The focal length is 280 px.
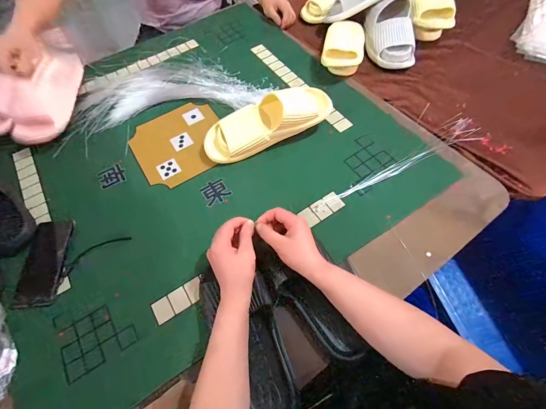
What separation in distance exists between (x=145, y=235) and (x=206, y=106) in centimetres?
36.0

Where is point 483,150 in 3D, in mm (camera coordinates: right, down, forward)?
(441, -113, 596)

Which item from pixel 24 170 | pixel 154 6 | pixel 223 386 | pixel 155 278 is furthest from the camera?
pixel 154 6

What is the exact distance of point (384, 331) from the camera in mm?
396

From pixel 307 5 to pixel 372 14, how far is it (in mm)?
221

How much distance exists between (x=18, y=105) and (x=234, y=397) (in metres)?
0.75

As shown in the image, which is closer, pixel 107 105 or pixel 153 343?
pixel 153 343

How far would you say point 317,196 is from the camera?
58.8cm

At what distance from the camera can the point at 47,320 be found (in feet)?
1.60

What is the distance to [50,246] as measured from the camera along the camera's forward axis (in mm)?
556

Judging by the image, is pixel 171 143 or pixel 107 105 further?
pixel 107 105

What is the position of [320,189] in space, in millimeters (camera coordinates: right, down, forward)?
(99, -30, 593)

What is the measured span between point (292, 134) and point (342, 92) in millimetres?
203

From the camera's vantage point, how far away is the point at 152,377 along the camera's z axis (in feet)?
1.46

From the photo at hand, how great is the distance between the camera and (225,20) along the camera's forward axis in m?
0.89

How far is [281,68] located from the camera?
78.5cm

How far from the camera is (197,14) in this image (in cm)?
109.2

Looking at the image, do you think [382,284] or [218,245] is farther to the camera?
[382,284]

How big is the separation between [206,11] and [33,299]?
43.17 inches

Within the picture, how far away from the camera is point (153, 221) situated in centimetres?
56.4

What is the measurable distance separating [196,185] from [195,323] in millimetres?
278

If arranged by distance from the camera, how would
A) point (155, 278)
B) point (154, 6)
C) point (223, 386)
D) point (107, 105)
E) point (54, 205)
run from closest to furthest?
point (223, 386) → point (155, 278) → point (54, 205) → point (107, 105) → point (154, 6)

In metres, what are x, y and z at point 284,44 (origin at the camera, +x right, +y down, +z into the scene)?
(0.033, -0.467, 0.832)
